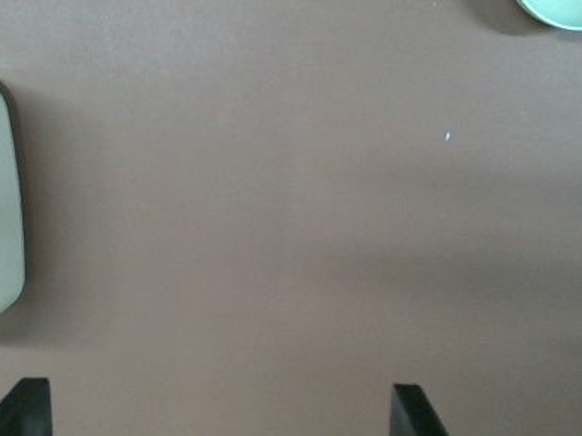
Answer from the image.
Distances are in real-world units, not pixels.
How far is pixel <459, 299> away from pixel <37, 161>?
45.6 cm.
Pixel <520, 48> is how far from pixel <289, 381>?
40.9 cm.
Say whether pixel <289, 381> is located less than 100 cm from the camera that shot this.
Yes.
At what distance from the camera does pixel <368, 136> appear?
57.0 cm.
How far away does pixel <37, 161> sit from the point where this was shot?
57.6 cm.
